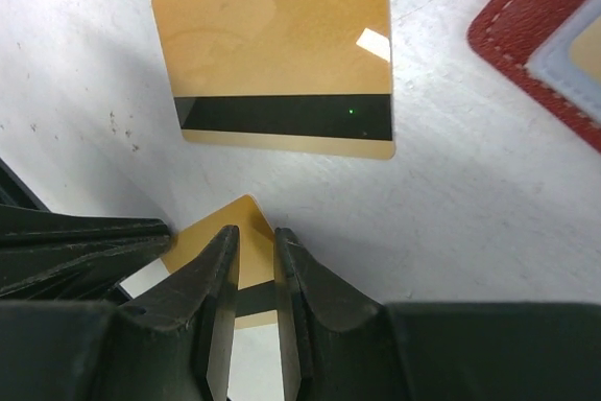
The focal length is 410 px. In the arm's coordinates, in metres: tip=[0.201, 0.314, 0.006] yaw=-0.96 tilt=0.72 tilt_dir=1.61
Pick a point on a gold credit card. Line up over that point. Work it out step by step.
Gold credit card: pixel (585, 47)
Where the gripper would land: (267, 228)
Error right in the image ≈ 0.076 m
Error up in the image ≈ 0.075 m
Image right, in the arm's axes = (cos(yaw), sin(yaw)) = (cos(-0.96), sin(-0.96)) = (0.574, -0.819)
Image up, in the arm's axes = (-sin(yaw), cos(yaw)) = (0.819, 0.574)
Move = error right · image right + error up · image up = 0.076 · (0.574, -0.819) + 0.075 · (0.819, 0.574) = (0.105, -0.019) m
New position = tip + move = (0.201, 0.314) + (0.105, -0.019) = (0.306, 0.295) m
Length of the move = √(0.105² + (-0.019)²) = 0.107 m
Already lined up (within 0.02 m)? 0.107 ≥ 0.02, so no
